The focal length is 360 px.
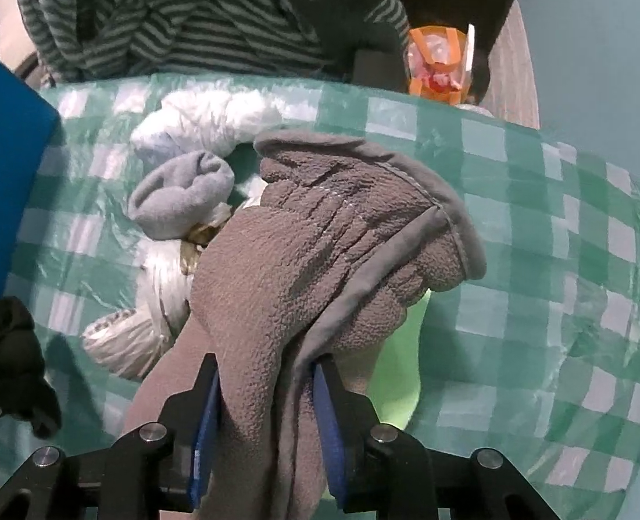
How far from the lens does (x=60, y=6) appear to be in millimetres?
288

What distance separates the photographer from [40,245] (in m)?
0.220

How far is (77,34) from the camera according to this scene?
0.341 m

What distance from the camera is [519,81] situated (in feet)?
2.144

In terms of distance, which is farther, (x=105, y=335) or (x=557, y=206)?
(x=557, y=206)

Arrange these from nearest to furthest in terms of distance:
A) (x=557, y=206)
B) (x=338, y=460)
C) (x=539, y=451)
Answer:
1. (x=338, y=460)
2. (x=539, y=451)
3. (x=557, y=206)

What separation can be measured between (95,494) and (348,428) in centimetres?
6.0

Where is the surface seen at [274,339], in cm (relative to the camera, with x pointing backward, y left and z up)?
(-10.2, 1.3, -2.3)

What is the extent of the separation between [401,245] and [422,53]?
752 mm

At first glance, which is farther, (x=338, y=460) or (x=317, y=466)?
(x=317, y=466)

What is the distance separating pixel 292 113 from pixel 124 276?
161 mm

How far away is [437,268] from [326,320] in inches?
1.61

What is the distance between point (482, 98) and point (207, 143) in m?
0.978

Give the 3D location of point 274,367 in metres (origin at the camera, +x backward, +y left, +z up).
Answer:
(-0.102, 0.013, -0.032)

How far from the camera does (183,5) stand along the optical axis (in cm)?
35.1

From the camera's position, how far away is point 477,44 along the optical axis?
2.802 feet

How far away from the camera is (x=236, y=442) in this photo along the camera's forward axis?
0.097 meters

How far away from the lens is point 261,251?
109mm

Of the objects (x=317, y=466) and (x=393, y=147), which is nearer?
(x=317, y=466)

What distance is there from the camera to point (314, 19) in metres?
0.328

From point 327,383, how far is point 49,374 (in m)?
0.230

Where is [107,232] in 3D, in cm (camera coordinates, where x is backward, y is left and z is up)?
(-22.0, 14.8, 2.1)

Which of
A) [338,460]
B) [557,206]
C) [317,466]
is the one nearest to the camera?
[338,460]
